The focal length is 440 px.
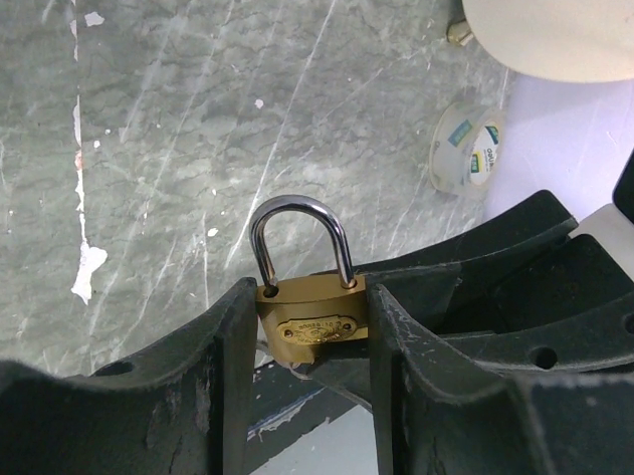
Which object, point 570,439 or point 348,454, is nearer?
point 570,439

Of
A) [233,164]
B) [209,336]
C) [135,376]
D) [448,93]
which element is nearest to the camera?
[135,376]

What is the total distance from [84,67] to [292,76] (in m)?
0.14

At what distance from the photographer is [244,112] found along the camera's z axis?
11.63 inches

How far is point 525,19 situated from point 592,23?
2.21 inches

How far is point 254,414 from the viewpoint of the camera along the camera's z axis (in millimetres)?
399

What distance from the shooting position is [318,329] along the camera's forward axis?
0.457 ft

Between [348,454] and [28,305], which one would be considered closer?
[28,305]

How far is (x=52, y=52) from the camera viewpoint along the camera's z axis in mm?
207

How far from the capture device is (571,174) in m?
0.64

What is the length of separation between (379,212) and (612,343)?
324 millimetres

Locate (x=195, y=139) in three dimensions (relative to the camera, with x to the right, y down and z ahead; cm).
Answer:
(-7.6, -6.2, 27.5)

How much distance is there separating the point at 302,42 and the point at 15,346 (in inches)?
10.30

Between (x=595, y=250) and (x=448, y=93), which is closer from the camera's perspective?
(x=595, y=250)

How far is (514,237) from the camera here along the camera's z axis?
0.18 meters

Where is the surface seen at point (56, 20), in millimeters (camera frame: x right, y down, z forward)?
(-120, -100, 204)

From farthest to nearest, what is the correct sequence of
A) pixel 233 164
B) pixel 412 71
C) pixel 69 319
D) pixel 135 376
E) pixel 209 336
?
pixel 412 71
pixel 233 164
pixel 69 319
pixel 209 336
pixel 135 376

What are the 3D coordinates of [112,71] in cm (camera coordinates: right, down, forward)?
(-10.6, -8.6, 22.8)

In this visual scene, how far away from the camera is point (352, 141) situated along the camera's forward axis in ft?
1.27

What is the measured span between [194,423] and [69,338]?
0.22 metres

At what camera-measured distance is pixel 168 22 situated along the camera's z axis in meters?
0.24

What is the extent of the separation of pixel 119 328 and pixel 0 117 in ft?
0.45

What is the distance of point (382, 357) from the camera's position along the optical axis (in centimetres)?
9.4
